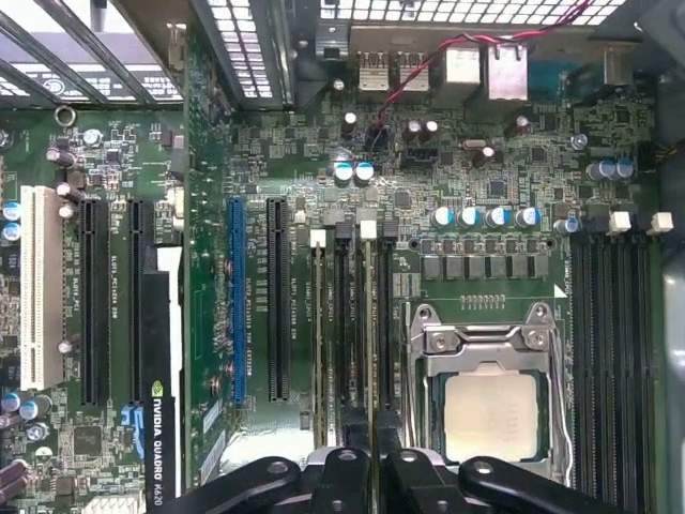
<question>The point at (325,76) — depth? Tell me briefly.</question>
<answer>19.1 centimeters from the camera.</answer>
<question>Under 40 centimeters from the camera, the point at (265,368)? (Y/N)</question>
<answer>Y.</answer>
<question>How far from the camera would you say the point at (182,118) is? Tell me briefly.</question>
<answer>Depth: 19.4 centimeters.</answer>
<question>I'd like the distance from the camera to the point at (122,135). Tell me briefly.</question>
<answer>It's roughly 19.2 centimeters from the lens.</answer>
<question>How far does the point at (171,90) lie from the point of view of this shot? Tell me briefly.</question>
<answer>Its depth is about 17.8 centimeters.</answer>
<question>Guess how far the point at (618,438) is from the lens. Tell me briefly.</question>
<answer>Estimated at 20.0 centimeters.</answer>
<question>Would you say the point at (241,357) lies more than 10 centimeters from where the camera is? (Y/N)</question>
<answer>Y.</answer>
